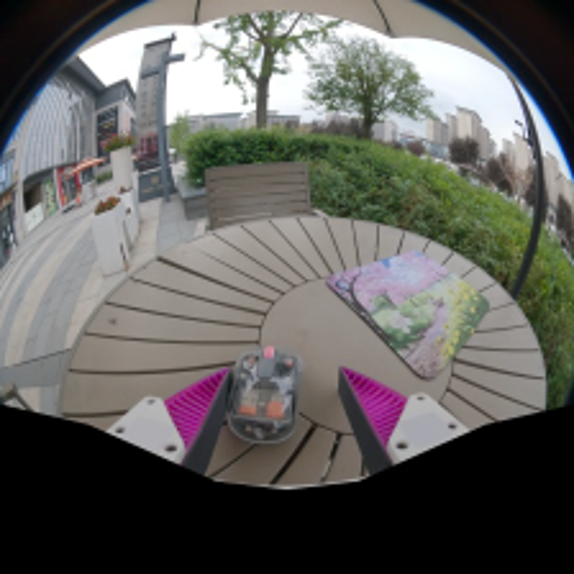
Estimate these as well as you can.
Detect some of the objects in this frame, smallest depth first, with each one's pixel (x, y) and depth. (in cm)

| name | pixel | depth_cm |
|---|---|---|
| floral mouse pad | [421, 308] | 28.9 |
| brown slatted chair | [242, 193] | 94.6 |
| white flower planter | [108, 229] | 159.1 |
| white flower planter | [131, 213] | 237.0 |
| white flower planter | [121, 160] | 337.2 |
| green tree | [180, 129] | 365.7 |

